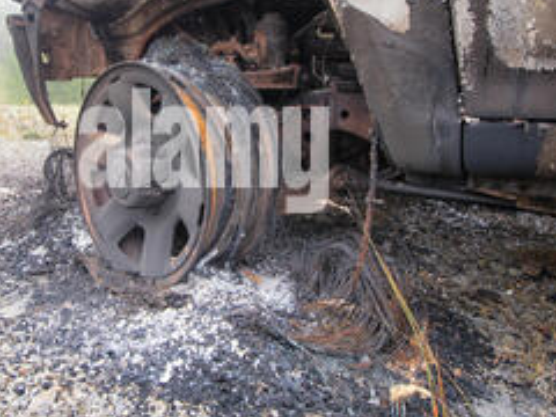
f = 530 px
Measured from the camera, the tangled steel wire seen at 348,300 is 940 mm away.
Measured from the camera, point 216,184 is 932 mm away.
The range from the camera to point 385,54 is 727 mm.
Point 385,54 lies at a distance from point 216,184 of about 353 mm.
